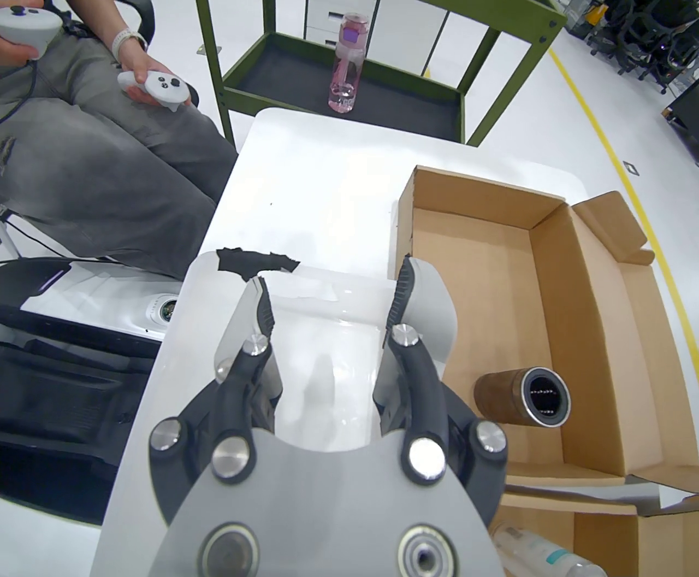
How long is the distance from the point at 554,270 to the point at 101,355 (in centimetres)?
87.5

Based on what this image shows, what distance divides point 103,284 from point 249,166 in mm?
424

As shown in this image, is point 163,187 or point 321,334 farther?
point 163,187

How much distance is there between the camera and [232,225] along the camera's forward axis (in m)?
0.341

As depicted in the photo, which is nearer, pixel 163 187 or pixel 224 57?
pixel 163 187

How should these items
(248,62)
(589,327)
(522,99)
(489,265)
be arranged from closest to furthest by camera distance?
(589,327) < (489,265) < (248,62) < (522,99)

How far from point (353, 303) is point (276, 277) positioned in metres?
0.081

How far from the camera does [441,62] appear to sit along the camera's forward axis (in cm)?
187.4

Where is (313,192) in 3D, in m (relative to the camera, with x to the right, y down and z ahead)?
(-0.038, -0.126, 0.376)

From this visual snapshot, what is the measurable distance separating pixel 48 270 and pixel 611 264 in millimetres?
1049

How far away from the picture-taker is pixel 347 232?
354 mm

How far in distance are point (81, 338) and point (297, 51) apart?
1.009 metres

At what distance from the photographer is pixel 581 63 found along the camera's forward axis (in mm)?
2333

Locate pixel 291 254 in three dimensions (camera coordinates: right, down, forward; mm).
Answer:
(-61, -31, 333)

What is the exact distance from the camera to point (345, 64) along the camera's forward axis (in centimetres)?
64.4

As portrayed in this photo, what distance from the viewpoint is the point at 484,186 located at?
32.8 cm

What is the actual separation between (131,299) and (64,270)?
0.179m

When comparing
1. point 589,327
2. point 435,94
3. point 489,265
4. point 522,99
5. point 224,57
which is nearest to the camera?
point 589,327

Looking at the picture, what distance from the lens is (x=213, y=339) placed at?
0.275 meters

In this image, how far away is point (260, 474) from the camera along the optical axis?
5.5cm

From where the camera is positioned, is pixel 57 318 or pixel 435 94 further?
pixel 435 94

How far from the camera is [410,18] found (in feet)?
4.461

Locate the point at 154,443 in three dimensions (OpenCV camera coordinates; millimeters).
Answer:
(-47, 42, 65)
